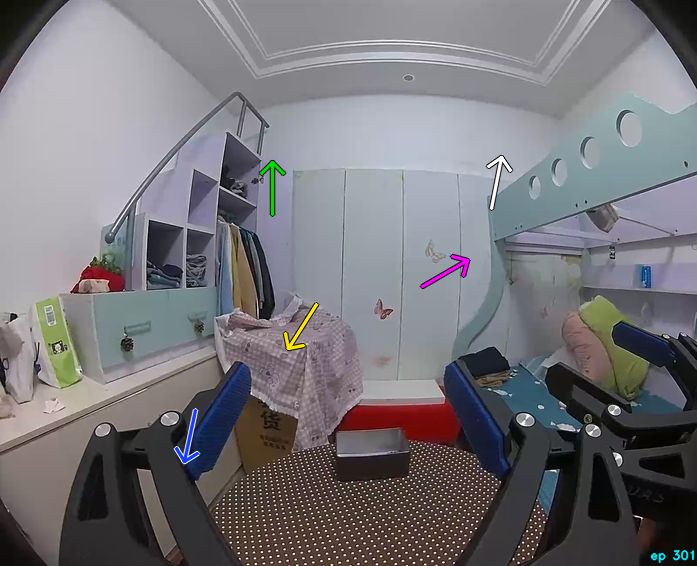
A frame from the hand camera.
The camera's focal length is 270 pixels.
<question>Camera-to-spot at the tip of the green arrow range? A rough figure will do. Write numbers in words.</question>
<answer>one hundred seventy-six centimetres</answer>
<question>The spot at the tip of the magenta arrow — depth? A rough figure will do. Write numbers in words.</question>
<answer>one hundred seventy-one centimetres</answer>
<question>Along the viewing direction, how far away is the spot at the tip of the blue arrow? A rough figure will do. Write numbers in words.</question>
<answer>six centimetres</answer>
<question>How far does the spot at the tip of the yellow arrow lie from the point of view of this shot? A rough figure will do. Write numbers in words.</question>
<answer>one hundred eight centimetres</answer>
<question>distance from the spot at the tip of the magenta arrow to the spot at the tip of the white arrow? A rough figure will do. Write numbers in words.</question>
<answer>ninety-one centimetres</answer>
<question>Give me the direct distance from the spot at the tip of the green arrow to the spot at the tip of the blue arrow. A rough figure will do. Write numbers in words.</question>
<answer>two hundred four centimetres</answer>
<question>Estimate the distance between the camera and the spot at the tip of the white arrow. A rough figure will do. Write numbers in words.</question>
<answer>one hundred sixty-seven centimetres</answer>
